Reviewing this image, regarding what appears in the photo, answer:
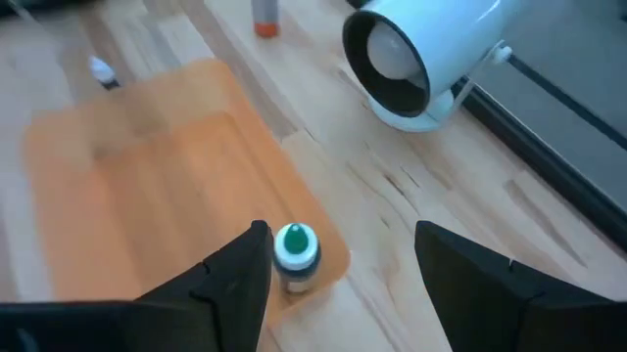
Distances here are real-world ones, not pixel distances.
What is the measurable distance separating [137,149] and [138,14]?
24.0 centimetres

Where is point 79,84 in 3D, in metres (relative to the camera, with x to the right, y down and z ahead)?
(-0.281, -0.112, 0.377)

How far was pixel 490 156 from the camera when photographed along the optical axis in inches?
13.79

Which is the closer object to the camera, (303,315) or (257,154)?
(303,315)

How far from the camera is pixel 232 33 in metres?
0.43

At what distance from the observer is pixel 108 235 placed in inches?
11.32

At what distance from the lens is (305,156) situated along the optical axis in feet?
1.11

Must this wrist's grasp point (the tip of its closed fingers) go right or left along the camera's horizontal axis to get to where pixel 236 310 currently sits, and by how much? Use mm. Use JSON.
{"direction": "left", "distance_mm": 28}

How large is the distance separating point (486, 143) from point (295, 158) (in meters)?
0.22

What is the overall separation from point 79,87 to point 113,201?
0.568 feet

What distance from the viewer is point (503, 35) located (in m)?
0.27

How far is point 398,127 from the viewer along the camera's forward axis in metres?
0.36

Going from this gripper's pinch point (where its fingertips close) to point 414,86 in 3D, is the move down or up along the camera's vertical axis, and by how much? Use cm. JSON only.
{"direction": "up", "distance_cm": 10.4}

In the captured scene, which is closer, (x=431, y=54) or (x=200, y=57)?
(x=431, y=54)

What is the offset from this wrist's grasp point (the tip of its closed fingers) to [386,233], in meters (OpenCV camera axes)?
(0.058, 0.034, 0.193)

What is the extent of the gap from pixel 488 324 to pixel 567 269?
305 mm

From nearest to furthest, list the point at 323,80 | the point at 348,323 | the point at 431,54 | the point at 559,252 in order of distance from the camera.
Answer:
the point at 431,54 < the point at 348,323 < the point at 559,252 < the point at 323,80

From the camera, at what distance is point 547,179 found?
1.105 feet

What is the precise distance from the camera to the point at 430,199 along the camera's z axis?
0.32 metres

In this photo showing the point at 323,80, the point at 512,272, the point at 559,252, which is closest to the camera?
the point at 512,272

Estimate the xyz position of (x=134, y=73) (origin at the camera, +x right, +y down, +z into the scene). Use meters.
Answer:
(-0.222, -0.129, 0.389)

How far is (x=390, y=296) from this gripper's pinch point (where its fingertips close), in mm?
193

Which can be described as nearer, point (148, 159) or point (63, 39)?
point (148, 159)

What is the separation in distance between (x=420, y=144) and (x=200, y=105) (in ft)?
0.82

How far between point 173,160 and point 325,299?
0.21 meters

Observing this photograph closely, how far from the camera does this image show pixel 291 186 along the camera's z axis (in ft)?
1.05

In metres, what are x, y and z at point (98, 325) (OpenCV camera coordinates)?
(-0.025, 0.017, 0.036)
